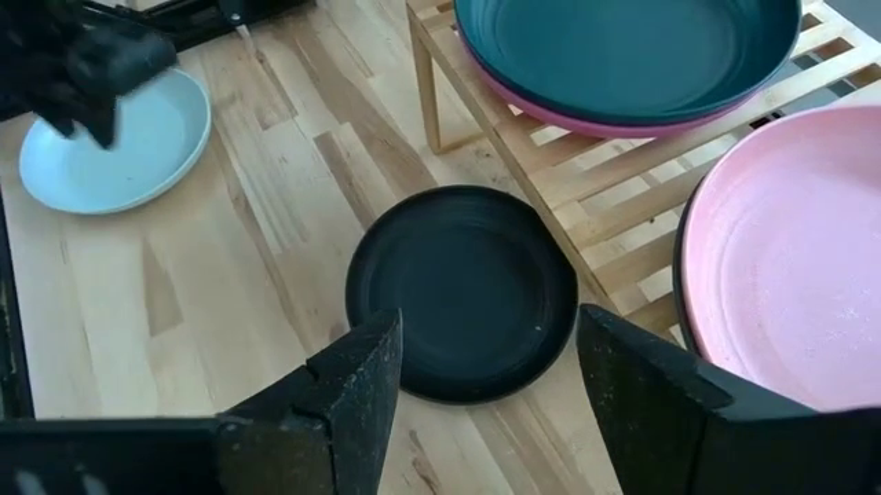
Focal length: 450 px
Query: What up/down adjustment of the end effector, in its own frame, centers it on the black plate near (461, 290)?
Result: down by 122 millimetres
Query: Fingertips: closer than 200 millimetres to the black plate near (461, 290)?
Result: no
